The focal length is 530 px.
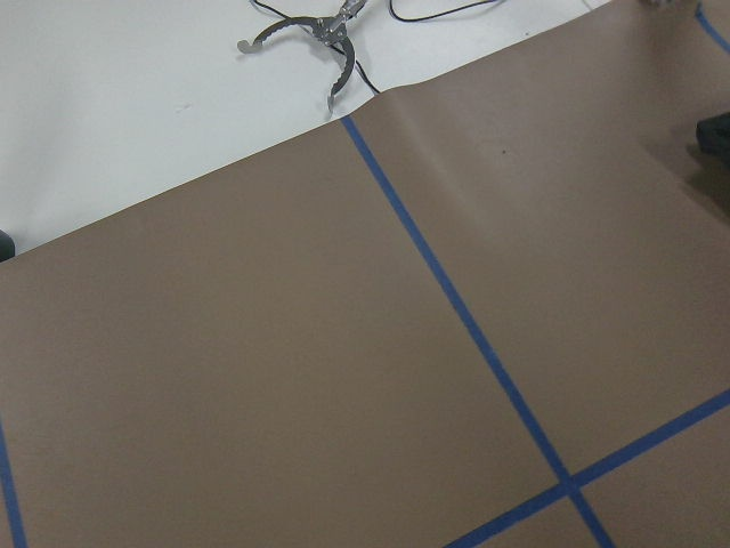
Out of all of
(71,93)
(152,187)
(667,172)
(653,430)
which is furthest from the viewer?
(71,93)

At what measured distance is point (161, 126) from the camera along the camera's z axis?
2.270 feet

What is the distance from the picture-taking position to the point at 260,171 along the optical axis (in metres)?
0.529

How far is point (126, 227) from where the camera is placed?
0.513 metres

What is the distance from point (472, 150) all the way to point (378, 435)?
0.287 meters

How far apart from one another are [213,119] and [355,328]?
0.389 metres

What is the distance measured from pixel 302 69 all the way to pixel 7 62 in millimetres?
427

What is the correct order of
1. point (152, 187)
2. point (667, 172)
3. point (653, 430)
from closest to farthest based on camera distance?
point (653, 430) → point (667, 172) → point (152, 187)

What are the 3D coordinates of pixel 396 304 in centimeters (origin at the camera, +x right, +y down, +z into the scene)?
(2.7, 2.4, 46.7)

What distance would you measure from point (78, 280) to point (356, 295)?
26.2cm

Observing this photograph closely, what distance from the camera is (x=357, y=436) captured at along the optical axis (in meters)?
0.427

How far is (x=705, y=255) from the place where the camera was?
0.466 m

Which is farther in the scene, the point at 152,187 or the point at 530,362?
the point at 152,187

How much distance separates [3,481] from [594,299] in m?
0.515

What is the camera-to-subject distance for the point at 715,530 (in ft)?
1.260

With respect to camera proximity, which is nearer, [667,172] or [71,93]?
[667,172]

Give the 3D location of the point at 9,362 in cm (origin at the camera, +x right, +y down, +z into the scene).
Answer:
(-31.6, 7.6, 46.9)

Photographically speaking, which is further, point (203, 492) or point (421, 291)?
point (421, 291)

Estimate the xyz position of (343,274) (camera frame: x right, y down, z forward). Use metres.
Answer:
(-0.020, -0.002, 0.481)

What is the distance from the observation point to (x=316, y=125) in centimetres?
67.8

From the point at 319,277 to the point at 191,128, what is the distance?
338 millimetres

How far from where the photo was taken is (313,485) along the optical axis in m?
0.414

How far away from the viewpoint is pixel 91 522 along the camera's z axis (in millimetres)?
415
